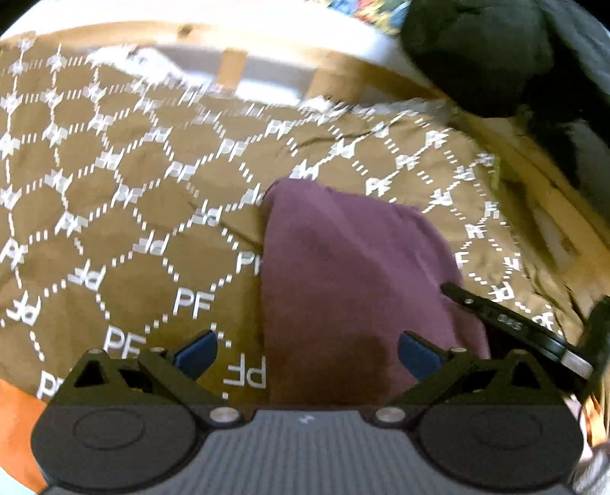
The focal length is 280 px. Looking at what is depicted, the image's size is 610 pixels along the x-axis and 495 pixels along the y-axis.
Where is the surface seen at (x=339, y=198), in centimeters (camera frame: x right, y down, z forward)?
(3.6, -7.2, 30.5)

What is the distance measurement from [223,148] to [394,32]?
52.6 cm

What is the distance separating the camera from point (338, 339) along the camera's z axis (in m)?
0.186

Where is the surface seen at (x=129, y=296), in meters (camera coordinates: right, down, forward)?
(-0.148, 0.028, 0.200)

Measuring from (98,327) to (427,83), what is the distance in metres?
0.773

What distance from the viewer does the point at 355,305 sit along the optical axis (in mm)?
200

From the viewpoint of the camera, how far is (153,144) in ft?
0.946

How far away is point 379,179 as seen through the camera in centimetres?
37.7

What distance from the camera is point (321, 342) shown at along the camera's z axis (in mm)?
187

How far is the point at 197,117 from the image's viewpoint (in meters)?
0.327

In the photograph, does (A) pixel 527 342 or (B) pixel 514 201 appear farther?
(B) pixel 514 201

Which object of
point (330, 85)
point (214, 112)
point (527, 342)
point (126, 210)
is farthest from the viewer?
point (330, 85)

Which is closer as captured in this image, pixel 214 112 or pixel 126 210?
pixel 126 210

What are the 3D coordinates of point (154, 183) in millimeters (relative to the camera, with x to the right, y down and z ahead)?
(-170, -89, 274)

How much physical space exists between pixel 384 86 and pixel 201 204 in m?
0.500

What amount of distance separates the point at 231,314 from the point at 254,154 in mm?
201

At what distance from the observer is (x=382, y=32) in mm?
471

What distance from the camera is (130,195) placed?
25.5cm

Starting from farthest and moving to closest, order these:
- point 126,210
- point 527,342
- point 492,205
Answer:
point 492,205, point 126,210, point 527,342

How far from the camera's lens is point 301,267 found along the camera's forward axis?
222 millimetres

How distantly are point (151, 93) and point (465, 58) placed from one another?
0.463 metres

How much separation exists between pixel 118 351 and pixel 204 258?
0.117 meters

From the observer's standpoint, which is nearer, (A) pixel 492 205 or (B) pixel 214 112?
(B) pixel 214 112
